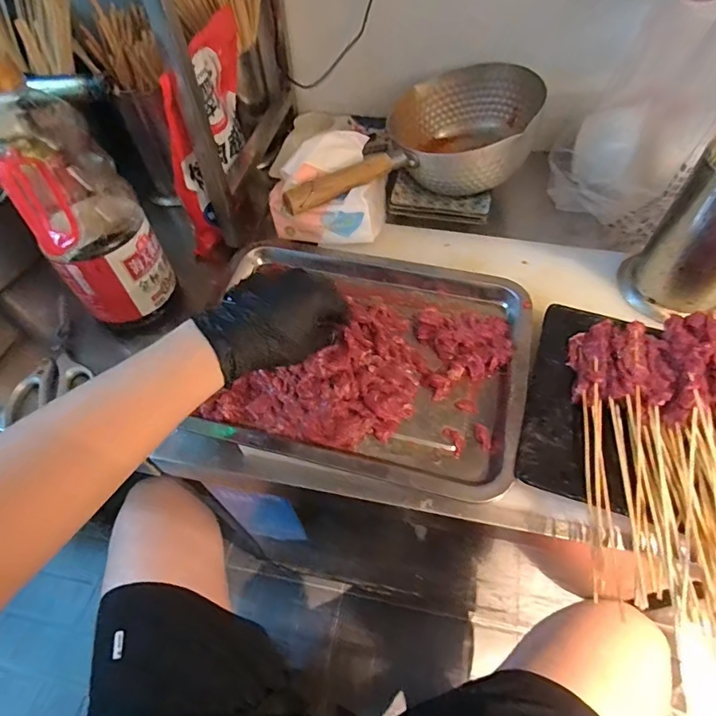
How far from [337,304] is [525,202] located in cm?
43.5

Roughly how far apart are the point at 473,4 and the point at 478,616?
44.22 inches

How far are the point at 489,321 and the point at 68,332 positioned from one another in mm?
491

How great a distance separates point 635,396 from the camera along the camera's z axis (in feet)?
1.312

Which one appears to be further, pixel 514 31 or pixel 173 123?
pixel 514 31

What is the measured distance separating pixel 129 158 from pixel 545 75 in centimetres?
57.2

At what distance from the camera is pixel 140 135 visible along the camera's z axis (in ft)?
2.040

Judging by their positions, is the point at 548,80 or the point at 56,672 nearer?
the point at 548,80

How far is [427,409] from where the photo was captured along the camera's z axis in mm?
454

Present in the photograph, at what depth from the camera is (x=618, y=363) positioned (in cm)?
42.0

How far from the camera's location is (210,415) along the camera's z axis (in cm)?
44.5

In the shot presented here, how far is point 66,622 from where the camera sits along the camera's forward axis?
1.047 metres

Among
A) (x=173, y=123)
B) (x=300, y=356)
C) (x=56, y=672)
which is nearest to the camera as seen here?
(x=300, y=356)

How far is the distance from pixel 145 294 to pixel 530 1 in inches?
22.32

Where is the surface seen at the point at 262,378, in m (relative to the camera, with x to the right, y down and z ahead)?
(-0.097, 0.021, 0.464)

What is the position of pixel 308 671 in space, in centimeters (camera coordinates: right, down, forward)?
(-10.8, 69.2, 100.6)

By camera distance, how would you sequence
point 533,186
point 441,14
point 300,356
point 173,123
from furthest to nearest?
point 533,186 → point 441,14 → point 173,123 → point 300,356

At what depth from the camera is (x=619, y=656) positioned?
521mm

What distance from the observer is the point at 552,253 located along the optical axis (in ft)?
1.893

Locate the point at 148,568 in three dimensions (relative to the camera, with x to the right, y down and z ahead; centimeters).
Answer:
(-28.2, 28.4, 61.3)

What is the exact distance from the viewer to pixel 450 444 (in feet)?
1.411

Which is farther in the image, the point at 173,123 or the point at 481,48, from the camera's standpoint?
the point at 481,48

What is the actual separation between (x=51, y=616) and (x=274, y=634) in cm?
51.1
